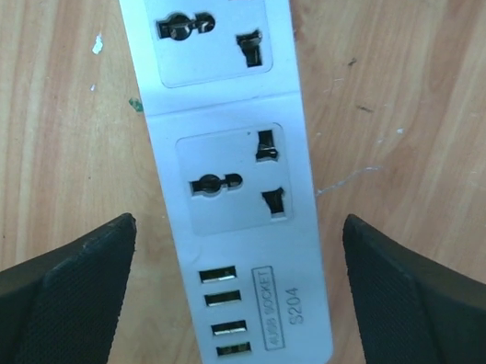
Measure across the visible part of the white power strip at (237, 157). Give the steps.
Actual span ≈ 4.8 cm
Edge pixels: (159, 171), (307, 146)
Apparent span = sqrt((307 - 159)^2 + (171 - 146)^2) = 150 px
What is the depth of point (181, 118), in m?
0.122
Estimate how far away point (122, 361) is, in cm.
17.8
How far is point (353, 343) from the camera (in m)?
0.181
